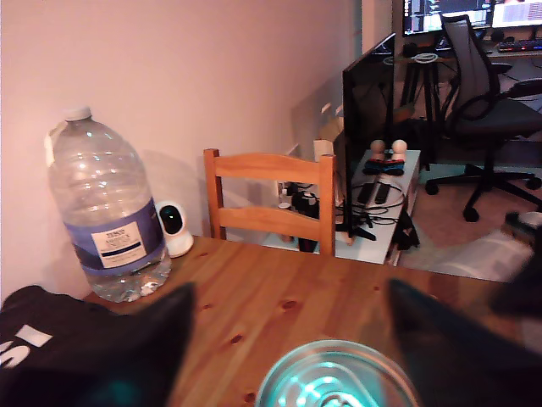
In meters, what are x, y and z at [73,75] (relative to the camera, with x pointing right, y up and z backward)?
(-0.349, 0.226, -0.660)

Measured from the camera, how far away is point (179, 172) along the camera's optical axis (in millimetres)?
953

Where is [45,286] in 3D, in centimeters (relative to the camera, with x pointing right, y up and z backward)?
(-39.4, -13.2, -65.6)

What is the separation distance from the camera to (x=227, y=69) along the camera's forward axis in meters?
1.096

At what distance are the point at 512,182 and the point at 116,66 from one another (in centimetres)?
228.3

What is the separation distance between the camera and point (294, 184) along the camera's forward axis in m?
1.559

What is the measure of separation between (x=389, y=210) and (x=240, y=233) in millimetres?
730

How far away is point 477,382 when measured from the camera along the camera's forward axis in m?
0.082

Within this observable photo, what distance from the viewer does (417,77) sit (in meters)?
2.710

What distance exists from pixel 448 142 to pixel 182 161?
2.294 meters

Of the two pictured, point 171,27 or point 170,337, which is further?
point 171,27

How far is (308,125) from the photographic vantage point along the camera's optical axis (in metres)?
1.755

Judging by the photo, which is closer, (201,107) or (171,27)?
(171,27)

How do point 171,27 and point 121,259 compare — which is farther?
point 171,27

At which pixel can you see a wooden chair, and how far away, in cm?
(267, 199), 143.4 cm

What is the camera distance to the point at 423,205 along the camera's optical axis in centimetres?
225.4

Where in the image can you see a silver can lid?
(338,376)

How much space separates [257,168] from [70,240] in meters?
0.409

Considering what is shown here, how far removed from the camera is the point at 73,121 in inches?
23.72
